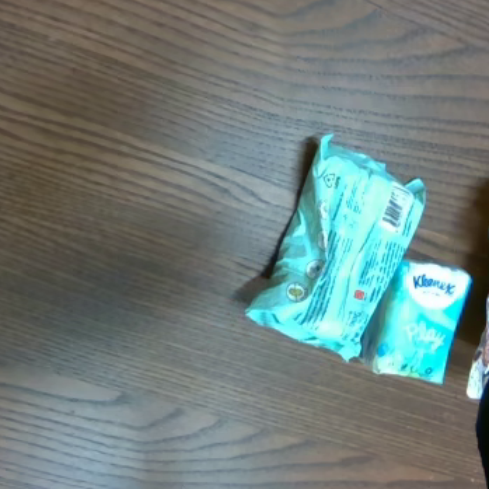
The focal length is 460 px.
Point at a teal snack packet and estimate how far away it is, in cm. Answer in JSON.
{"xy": [336, 251], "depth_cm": 27.3}
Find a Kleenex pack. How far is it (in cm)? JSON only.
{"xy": [421, 318], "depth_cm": 26.8}
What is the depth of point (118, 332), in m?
0.297
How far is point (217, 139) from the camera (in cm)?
28.4
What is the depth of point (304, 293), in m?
0.269
